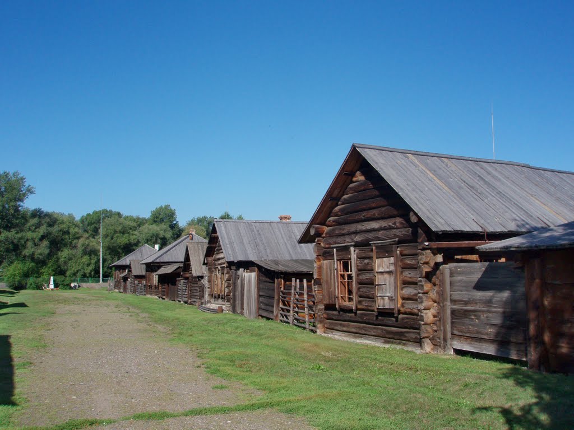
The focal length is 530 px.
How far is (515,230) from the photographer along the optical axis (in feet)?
44.1

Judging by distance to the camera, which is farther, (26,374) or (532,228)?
(532,228)

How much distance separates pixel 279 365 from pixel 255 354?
1.96 meters

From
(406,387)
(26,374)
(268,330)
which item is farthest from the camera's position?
(268,330)

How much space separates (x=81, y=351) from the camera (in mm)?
15156

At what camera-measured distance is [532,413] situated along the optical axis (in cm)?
716

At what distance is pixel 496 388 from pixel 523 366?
2356 millimetres

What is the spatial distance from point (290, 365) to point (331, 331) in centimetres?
609

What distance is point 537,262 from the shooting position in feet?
32.4

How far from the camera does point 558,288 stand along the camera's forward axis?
9672 millimetres

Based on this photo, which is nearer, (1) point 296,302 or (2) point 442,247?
(2) point 442,247

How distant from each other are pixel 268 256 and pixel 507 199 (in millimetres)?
16792

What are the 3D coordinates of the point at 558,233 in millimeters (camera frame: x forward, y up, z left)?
(9617, -340, -4923)

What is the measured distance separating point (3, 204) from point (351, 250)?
75.0 meters

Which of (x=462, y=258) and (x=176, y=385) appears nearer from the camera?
(x=176, y=385)

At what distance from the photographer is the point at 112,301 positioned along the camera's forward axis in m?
45.0

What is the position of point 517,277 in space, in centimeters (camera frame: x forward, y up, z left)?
(1077, -127, -467)

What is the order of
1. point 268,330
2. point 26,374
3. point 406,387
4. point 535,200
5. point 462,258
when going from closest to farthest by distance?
point 406,387 < point 26,374 < point 462,258 < point 535,200 < point 268,330

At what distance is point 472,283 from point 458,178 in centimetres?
516

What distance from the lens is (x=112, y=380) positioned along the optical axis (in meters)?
10.9

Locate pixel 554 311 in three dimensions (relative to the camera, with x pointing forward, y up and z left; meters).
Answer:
(9.75, -1.77, -4.91)

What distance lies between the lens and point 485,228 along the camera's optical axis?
43.0ft

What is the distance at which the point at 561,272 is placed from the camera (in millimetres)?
9562
